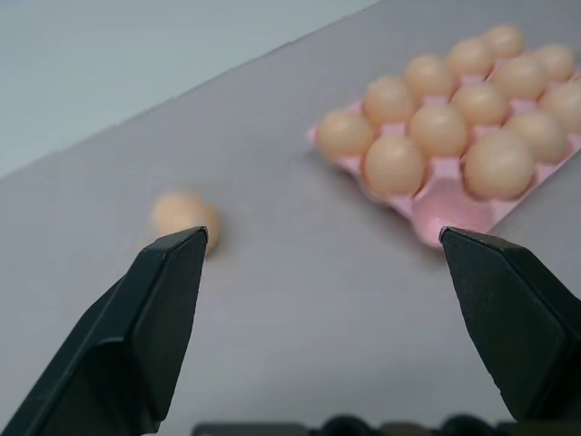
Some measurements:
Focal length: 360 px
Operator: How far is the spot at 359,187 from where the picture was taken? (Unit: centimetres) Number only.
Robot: 25.8
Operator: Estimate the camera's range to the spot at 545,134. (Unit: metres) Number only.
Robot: 0.224
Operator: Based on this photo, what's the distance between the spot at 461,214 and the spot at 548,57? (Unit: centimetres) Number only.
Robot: 17.0
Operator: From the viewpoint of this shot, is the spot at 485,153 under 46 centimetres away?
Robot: Yes
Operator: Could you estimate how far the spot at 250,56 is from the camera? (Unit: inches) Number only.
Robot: 14.3
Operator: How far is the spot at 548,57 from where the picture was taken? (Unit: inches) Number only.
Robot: 11.2
